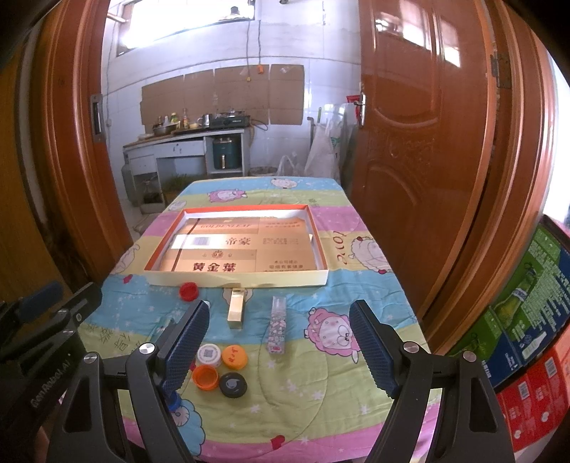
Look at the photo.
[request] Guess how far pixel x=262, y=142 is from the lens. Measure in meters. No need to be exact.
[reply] 2.05
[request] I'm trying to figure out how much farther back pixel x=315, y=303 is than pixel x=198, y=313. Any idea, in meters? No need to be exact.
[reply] 0.21
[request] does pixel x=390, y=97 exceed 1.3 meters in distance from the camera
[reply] no
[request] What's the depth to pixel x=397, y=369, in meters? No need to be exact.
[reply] 0.06
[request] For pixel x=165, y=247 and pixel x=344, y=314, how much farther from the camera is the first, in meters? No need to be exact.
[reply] 0.11
